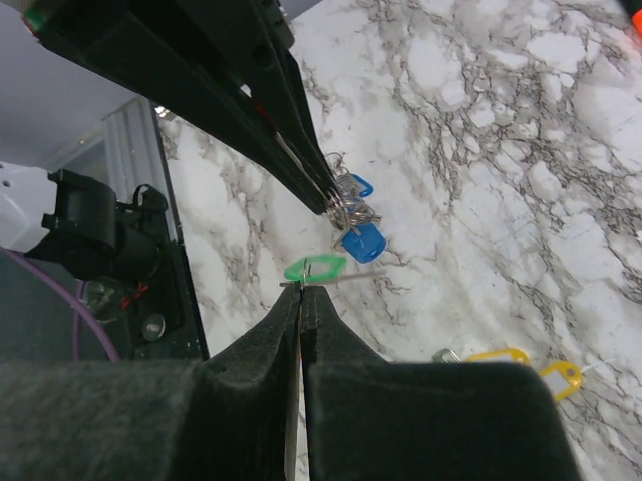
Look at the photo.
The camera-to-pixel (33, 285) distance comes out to 55 centimeters.
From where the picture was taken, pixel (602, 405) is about 28 centimeters away.
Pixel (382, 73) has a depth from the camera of 45 centimeters.
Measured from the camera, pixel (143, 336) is 45 centimeters away.
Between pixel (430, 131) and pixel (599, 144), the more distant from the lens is pixel (430, 131).
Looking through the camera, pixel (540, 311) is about 32 centimeters away.
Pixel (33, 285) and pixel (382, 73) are 55 centimeters apart.
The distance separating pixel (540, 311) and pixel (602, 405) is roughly 8 centimeters.
